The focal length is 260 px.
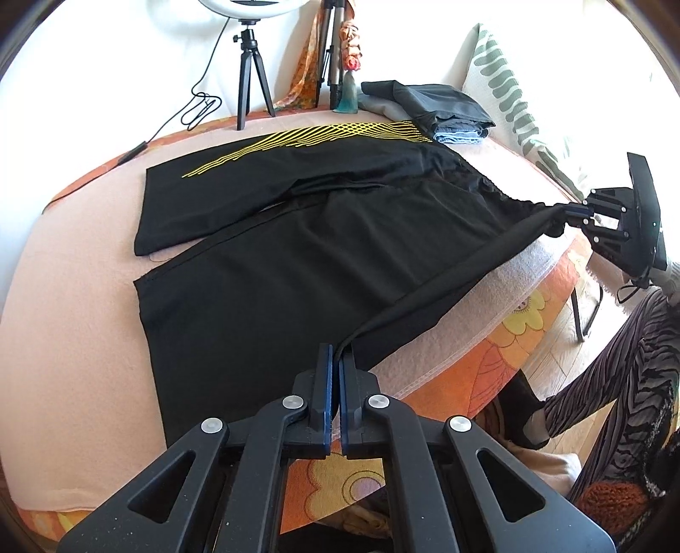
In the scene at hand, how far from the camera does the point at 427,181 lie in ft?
0.988

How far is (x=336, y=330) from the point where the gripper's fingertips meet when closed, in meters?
0.044

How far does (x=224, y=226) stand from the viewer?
22.9 centimetres

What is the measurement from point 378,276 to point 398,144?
25.5 centimetres

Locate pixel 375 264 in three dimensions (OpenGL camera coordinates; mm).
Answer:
(33, 14, -211)

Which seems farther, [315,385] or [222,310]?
[222,310]

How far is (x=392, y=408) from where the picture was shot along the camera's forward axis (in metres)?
0.073

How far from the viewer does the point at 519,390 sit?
43.6 centimetres

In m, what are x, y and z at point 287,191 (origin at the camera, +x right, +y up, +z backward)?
(-0.048, 0.091, -0.246)

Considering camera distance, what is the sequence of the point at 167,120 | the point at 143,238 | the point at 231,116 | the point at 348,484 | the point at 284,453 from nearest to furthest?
the point at 284,453 → the point at 348,484 → the point at 143,238 → the point at 167,120 → the point at 231,116

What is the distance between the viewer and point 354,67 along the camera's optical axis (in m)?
0.414

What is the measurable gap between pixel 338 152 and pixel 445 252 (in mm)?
214

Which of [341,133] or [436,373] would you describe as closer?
[436,373]

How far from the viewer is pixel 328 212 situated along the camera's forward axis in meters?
0.242

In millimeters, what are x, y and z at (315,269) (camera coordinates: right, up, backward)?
(-16, 10, -204)

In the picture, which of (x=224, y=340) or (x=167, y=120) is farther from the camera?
(x=167, y=120)

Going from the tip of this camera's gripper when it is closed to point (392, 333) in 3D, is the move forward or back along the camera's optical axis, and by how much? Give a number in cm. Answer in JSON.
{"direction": "forward", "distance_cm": 4.0}

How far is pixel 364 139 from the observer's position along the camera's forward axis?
382 mm

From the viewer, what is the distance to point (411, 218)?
252 mm

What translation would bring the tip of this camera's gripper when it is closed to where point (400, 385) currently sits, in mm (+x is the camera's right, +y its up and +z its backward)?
(43, -32, -25)

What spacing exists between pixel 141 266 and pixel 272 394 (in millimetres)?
177

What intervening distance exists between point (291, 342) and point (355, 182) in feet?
0.636

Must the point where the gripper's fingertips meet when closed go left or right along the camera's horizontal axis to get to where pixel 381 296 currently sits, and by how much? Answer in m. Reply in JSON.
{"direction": "right", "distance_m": 0.035}

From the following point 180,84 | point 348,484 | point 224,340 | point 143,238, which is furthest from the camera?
point 180,84

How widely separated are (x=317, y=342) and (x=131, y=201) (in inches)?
12.65

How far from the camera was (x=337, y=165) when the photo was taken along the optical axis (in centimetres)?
27.7

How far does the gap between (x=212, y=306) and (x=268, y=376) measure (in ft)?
0.225
